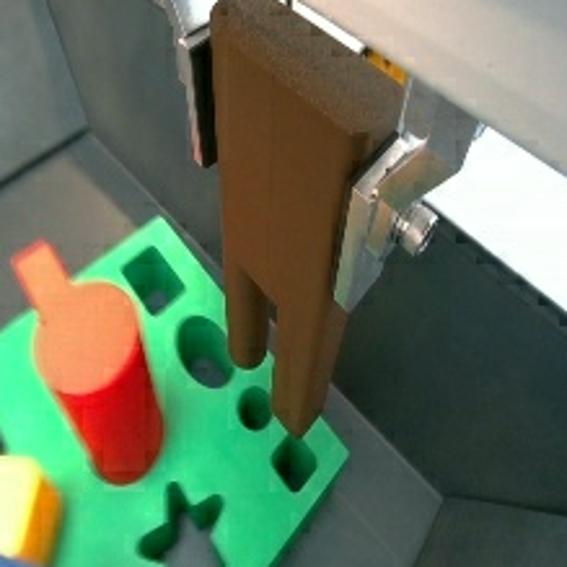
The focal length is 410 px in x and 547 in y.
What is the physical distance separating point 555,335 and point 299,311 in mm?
177

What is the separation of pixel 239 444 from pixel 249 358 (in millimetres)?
77

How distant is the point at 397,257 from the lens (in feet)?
0.967

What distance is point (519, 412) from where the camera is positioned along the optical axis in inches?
10.70

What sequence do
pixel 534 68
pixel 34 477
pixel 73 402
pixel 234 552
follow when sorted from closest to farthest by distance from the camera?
pixel 534 68 → pixel 73 402 → pixel 34 477 → pixel 234 552

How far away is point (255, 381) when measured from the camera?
1.000ft

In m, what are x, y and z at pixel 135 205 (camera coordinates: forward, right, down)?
(0.443, -0.165, -0.065)

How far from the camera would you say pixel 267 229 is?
5.91 inches

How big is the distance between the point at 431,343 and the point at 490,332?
41mm

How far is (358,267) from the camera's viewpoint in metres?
0.128

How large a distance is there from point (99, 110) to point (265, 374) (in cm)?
33.0

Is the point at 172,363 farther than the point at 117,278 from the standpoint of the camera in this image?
No

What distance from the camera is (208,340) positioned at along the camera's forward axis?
345 millimetres

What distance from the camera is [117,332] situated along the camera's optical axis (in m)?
0.199

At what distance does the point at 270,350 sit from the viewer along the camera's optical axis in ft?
1.243

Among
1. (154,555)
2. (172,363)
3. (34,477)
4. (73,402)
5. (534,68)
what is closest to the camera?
(534,68)

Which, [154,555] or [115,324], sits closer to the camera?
[115,324]

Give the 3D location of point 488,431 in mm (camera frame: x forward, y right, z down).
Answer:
(289, 143, 78)

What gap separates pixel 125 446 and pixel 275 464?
118 millimetres

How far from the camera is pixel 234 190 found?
0.155m

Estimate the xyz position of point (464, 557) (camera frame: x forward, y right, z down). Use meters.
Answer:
(0.283, 0.125, 0.142)

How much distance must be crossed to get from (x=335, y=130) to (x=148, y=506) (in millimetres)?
226
